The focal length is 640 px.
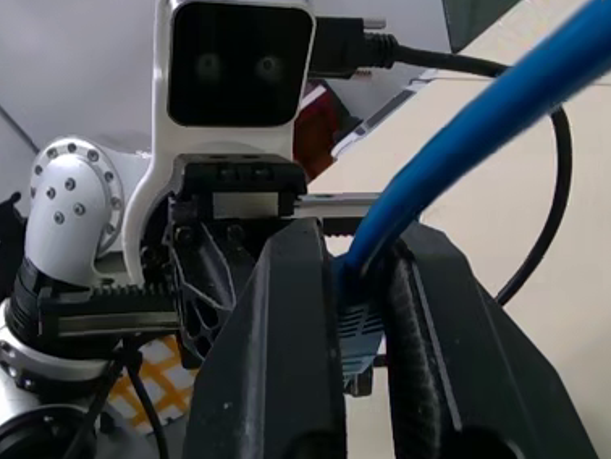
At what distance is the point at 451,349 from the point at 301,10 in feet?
0.422

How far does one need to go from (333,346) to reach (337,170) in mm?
629

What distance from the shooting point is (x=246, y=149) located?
0.649ft

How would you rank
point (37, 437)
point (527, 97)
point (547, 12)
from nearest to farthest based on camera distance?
point (527, 97), point (37, 437), point (547, 12)

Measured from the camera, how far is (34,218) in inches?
10.88

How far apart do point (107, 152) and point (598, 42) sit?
24.4cm

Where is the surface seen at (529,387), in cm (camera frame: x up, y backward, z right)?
(-1.5, -6.4, 2.2)

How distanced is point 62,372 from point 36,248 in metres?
0.074

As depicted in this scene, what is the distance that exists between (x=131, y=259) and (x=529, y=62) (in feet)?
0.580

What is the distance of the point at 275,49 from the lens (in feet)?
0.581

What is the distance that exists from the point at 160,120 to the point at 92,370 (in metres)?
0.185

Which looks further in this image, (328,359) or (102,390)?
(102,390)

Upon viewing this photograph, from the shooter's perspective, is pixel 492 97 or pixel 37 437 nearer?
pixel 492 97

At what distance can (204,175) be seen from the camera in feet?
0.570

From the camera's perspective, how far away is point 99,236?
0.270 m

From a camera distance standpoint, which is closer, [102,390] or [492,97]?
[492,97]

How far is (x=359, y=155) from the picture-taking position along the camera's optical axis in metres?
0.680

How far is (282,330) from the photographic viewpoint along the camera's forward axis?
6.7 cm

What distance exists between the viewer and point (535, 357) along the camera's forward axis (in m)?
0.067

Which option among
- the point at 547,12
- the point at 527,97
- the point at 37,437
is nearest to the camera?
the point at 527,97

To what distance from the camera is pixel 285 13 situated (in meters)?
0.171

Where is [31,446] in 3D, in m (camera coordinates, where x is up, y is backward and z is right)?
(-0.106, -0.315, -0.133)

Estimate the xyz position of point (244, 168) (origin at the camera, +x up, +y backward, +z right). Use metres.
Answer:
(0.017, -0.177, -0.017)
